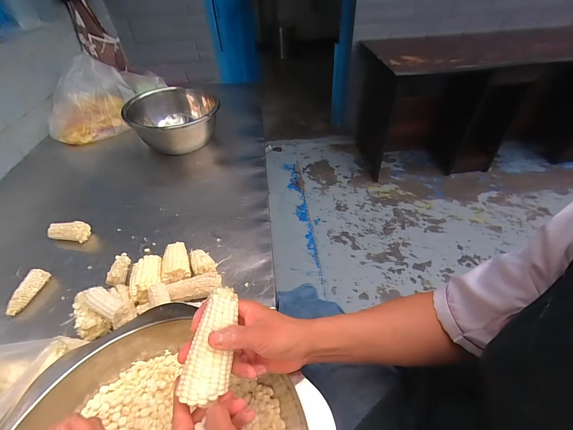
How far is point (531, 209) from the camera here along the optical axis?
1.607 metres

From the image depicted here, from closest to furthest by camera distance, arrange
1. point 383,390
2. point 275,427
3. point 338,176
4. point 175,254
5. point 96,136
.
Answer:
1. point 275,427
2. point 383,390
3. point 175,254
4. point 96,136
5. point 338,176

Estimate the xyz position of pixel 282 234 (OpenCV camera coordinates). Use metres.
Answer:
(-0.022, 0.104, 1.483)

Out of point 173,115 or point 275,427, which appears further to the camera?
point 173,115

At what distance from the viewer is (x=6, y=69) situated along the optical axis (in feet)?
2.982

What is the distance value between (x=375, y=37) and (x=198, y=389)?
6.721 ft

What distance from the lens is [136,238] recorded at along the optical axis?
686 mm

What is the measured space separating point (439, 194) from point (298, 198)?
0.864m

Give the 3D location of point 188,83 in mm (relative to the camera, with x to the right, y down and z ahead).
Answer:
(-643, -862, 1835)

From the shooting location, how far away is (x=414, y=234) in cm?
149.4

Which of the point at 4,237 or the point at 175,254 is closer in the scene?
the point at 175,254

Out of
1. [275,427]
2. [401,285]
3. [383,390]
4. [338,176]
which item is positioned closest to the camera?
[275,427]

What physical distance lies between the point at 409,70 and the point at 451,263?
3.215 feet

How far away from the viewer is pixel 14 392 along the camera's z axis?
334 mm

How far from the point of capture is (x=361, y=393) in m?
0.409

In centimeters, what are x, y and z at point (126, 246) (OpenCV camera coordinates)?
(-38.1, 7.5, 66.9)

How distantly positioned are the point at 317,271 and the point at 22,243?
104.2cm

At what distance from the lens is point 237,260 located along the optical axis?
60.8 centimetres

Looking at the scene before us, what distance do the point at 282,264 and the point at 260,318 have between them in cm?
103.7

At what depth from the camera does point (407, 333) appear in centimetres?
35.3

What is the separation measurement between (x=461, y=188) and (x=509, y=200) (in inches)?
10.24

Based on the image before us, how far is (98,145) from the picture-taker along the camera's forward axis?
102.0 cm

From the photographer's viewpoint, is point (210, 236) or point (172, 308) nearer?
point (172, 308)
